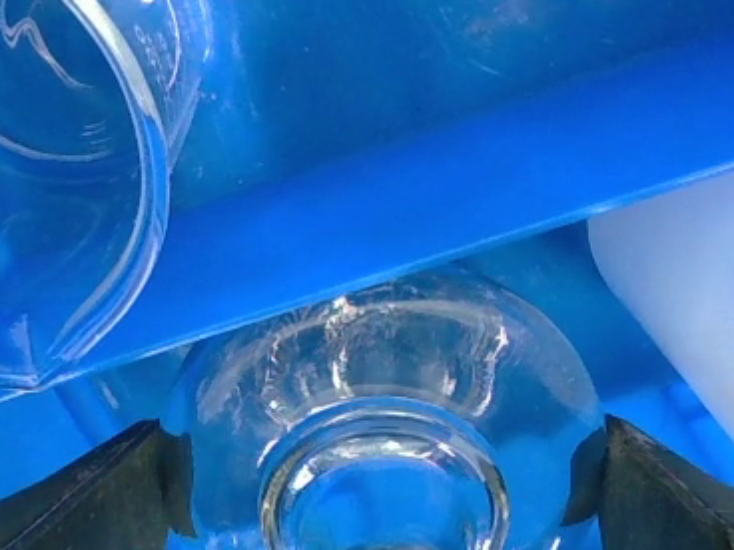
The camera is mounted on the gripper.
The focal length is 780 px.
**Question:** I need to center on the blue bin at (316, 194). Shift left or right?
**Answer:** left

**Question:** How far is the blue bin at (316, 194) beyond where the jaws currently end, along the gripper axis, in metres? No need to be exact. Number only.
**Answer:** 0.03

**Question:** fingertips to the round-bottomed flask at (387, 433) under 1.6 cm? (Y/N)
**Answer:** N

